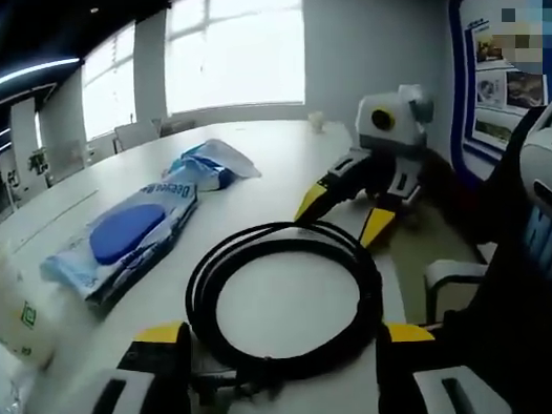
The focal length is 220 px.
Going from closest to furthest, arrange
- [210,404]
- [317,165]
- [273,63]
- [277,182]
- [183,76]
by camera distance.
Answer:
[210,404], [277,182], [317,165], [273,63], [183,76]

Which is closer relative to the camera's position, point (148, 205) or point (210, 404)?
point (210, 404)

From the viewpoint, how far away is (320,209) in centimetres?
22.3

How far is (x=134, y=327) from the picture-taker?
0.116 meters

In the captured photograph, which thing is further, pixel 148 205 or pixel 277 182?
pixel 277 182

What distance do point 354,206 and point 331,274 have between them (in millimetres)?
129

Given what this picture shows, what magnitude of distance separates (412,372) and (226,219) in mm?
231

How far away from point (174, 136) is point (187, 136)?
0.563ft

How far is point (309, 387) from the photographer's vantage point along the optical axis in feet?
0.279

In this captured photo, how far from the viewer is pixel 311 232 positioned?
21.4 centimetres

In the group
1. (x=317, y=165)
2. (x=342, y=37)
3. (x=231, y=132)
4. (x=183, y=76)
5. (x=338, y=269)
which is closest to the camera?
(x=338, y=269)

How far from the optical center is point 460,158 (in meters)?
1.548

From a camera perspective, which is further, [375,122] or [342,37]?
[342,37]

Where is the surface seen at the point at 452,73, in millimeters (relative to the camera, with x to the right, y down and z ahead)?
(1774, -1446, 1426)

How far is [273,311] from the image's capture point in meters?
0.134

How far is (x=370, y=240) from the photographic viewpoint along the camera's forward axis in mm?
172

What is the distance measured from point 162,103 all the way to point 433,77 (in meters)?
3.240

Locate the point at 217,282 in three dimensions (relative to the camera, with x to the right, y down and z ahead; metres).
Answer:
(-0.044, 0.055, 0.156)

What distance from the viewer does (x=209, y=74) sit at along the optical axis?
7.365 ft

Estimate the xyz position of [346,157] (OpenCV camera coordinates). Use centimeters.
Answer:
(8.2, -5.9, 24.7)

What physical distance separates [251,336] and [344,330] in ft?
0.181

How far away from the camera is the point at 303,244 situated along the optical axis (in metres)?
0.193

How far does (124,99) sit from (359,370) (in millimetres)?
3935
